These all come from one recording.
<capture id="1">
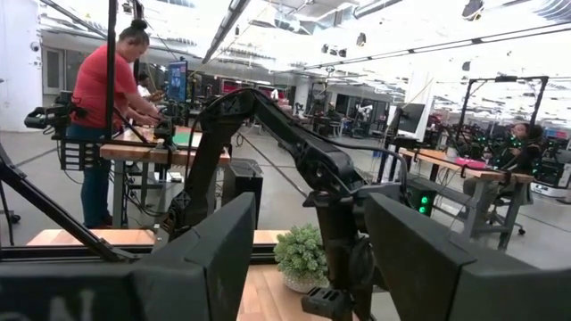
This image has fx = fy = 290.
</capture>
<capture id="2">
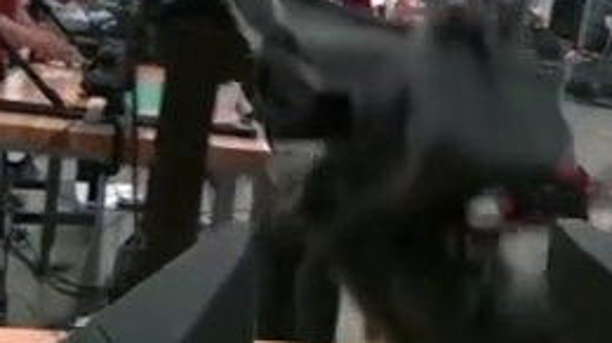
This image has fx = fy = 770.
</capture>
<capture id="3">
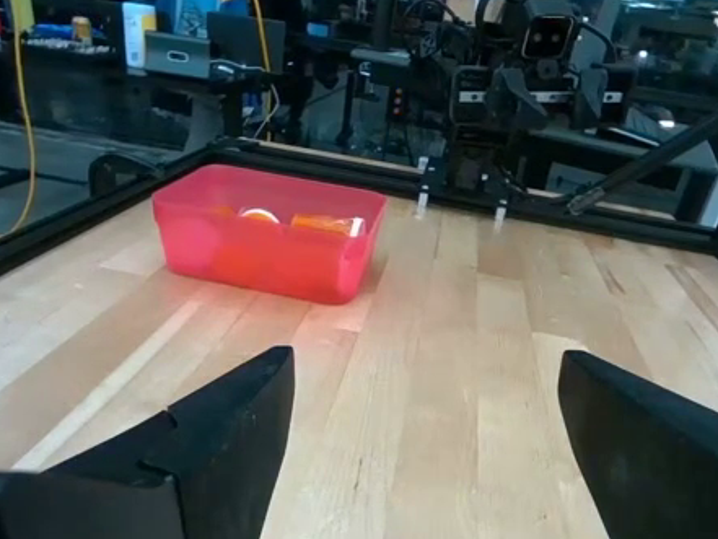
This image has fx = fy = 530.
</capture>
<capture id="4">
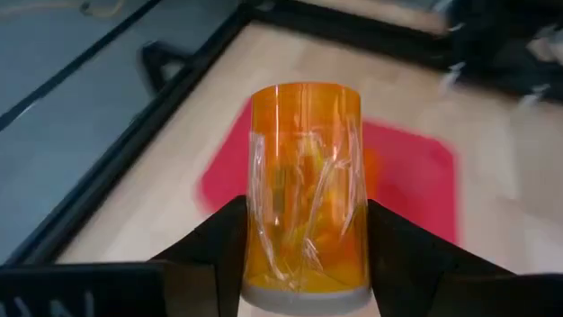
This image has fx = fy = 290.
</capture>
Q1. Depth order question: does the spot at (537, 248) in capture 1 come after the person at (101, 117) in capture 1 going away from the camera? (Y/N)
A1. Y.

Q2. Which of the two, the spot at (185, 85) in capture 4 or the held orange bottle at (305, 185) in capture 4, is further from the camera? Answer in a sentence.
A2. It's the spot at (185, 85) in capture 4.

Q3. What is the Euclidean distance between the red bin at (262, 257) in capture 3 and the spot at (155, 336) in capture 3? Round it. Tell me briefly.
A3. Roughly 0.1 meters in a straight line.

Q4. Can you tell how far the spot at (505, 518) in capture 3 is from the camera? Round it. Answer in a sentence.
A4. The spot at (505, 518) in capture 3 sits about 0.3 meters away.

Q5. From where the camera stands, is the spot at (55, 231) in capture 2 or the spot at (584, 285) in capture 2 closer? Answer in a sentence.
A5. It's the spot at (584, 285) in capture 2.

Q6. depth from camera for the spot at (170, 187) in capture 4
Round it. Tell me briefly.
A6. Depth: 0.3 meters.

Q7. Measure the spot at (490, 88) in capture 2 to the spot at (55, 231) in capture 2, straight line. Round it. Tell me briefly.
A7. Estimated: 3.2 meters.

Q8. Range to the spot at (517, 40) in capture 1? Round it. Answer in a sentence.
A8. It's roughly 4.0 meters from the lens.

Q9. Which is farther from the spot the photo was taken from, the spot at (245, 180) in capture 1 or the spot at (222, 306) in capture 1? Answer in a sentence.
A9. That would be the spot at (245, 180) in capture 1.

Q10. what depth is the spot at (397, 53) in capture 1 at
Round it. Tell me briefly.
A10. About 4.9 meters.

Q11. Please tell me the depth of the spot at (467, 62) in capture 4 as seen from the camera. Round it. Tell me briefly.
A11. About 0.4 meters from the camera.

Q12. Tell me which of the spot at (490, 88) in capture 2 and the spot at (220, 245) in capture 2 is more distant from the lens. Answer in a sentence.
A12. The spot at (490, 88) in capture 2 sits farther back.

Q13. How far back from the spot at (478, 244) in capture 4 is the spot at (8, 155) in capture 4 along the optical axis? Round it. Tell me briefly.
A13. by 1.0 meters

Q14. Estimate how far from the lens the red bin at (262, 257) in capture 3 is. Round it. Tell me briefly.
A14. Roughly 0.4 meters.

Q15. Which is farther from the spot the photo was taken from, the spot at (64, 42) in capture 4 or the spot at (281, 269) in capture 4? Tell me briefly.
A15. the spot at (64, 42) in capture 4

